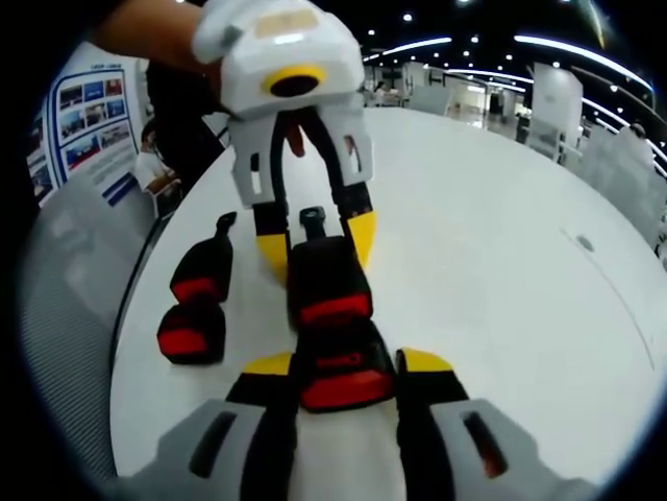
Please identify which of the surface at (413, 212) and the surface at (419, 293) is nearest the camera.
=> the surface at (419, 293)
Please identify which of the surface at (210, 386) and the surface at (162, 210) is nearest the camera.
=> the surface at (210, 386)
Please identify which of the surface at (288, 264) and the surface at (272, 365) is nearest the camera.
=> the surface at (272, 365)
From this vantage point, how far off is the surface at (329, 179)? Round it.
=> 15 cm
Measure the straight-line distance from the surface at (413, 212) to the surface at (419, 293). Round it.
=> 12 cm
